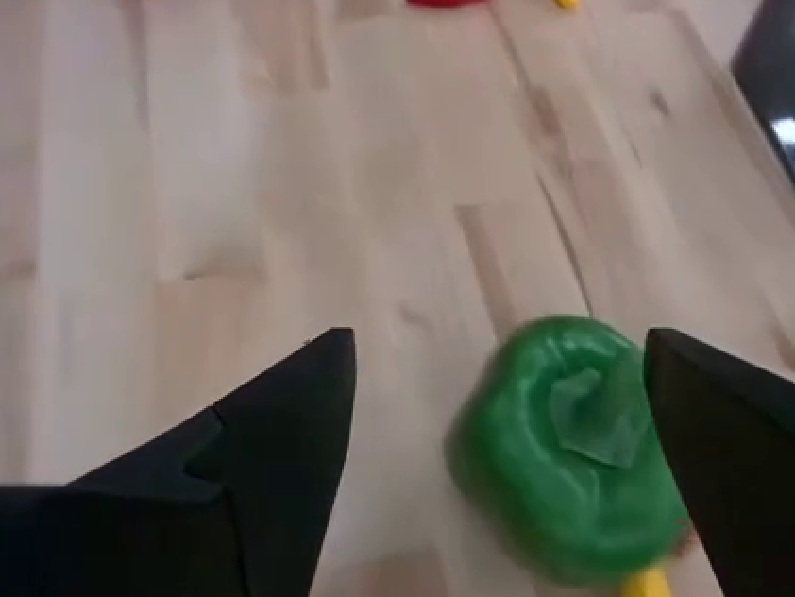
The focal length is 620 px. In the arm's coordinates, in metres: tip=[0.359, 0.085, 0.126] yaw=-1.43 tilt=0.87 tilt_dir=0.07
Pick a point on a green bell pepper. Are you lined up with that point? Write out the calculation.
Green bell pepper: at (565, 441)
Spot straight below the gripper: (475, 445)
Gap right in the image ≈ 0.024 m
Gap up in the image ≈ 0.001 m
Image right, in the arm's axes = (cos(yaw), sin(yaw)) = (cos(-1.43), sin(-1.43)) = (0.140, -0.990)
Image up, in the arm's axes = (-sin(yaw), cos(yaw)) = (0.990, 0.140)
Move = gap right · image right + gap up · image up = 0.024 · (0.140, -0.990) + 0.001 · (0.990, 0.140) = (0.004, -0.024) m
Goal = tip + move = (0.359, 0.085) + (0.004, -0.024) = (0.363, 0.061) m
Distance to move = √(0.004² + (-0.024)²) = 0.024 m
Lined up (within 0.02 m)? 0.024 ≥ 0.02, so no
